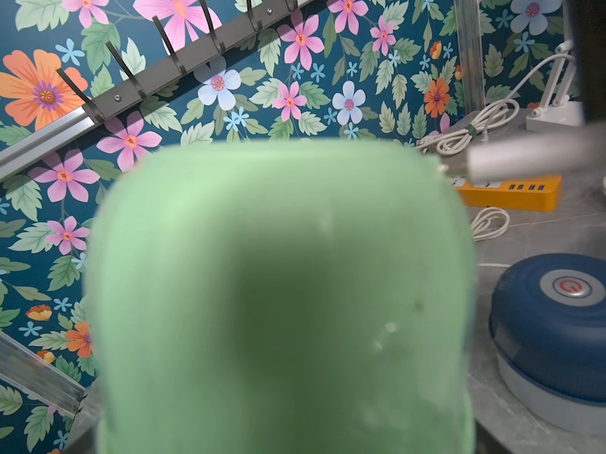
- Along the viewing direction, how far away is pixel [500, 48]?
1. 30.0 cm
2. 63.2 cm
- 2
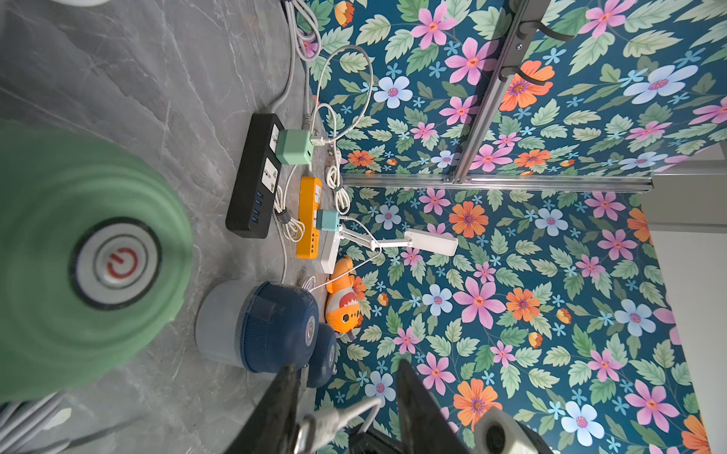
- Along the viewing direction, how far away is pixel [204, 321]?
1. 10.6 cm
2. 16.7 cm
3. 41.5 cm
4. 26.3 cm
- 4
